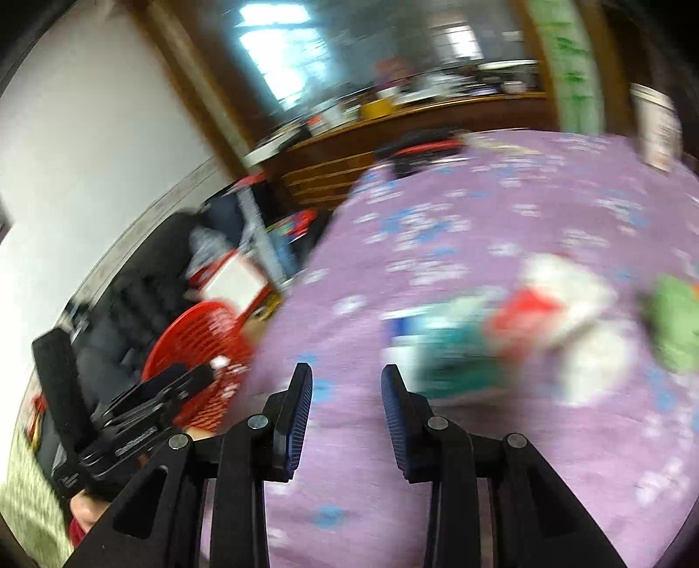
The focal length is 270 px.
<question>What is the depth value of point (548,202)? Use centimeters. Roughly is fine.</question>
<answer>around 28 cm</answer>
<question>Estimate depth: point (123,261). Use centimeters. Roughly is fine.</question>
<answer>around 100 cm</answer>
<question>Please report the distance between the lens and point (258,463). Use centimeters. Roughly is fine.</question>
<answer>around 7 cm</answer>
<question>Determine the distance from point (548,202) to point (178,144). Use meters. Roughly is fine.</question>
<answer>around 1.74 m</answer>
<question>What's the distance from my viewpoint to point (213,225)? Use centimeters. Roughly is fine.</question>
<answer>around 108 cm</answer>
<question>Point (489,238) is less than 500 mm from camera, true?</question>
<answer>yes</answer>
